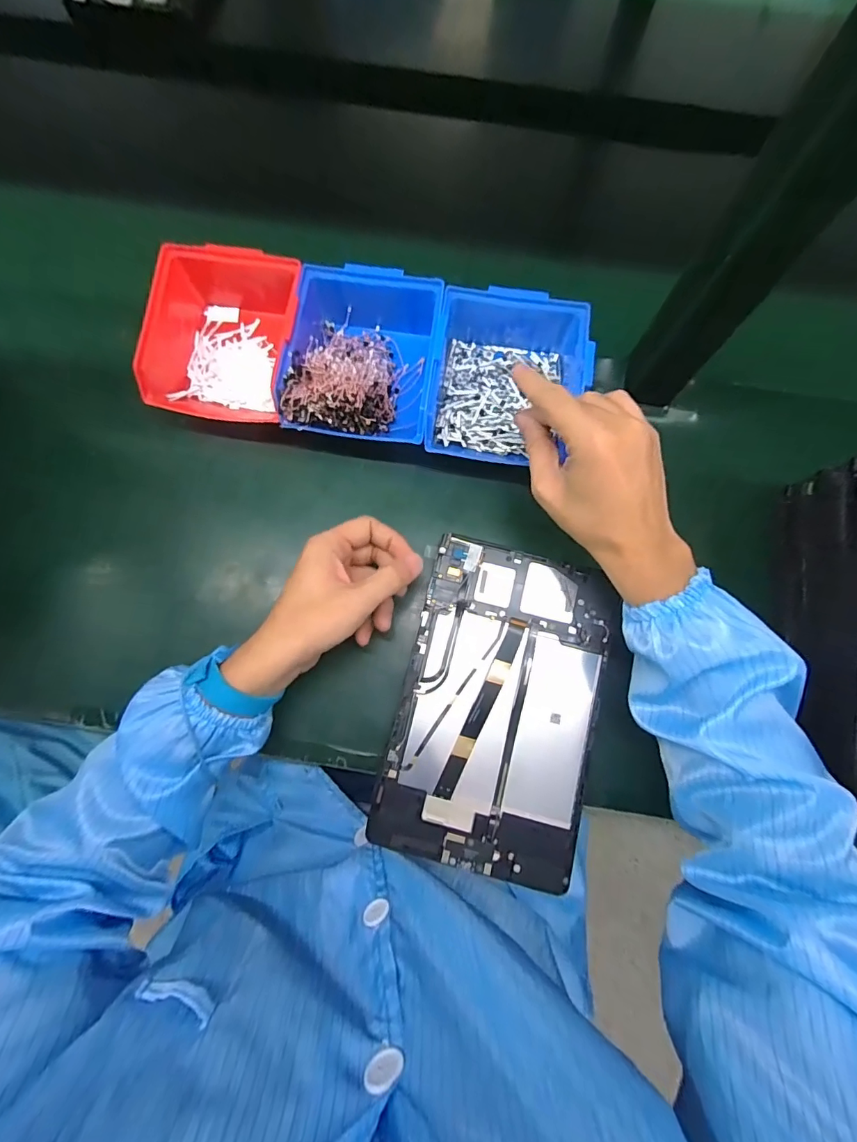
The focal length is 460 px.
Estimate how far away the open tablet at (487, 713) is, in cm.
35.7
